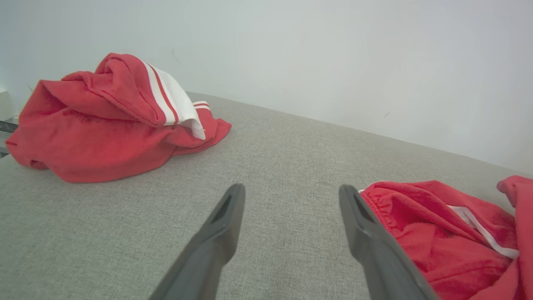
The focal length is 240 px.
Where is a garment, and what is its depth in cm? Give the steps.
Location: (112, 119)
Edges: (94, 72), (133, 174)
Size in pixels = √((133 − 94)² + (174 − 72)²) = 109 px
Actual size ≈ 9.7 cm
Distance = focal length × actual size ÷ size in pixels = 240 × 9.7 ÷ 109 = 21.4 cm
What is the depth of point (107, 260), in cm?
17.2
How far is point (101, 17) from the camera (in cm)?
56.4
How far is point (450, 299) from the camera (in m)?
0.176
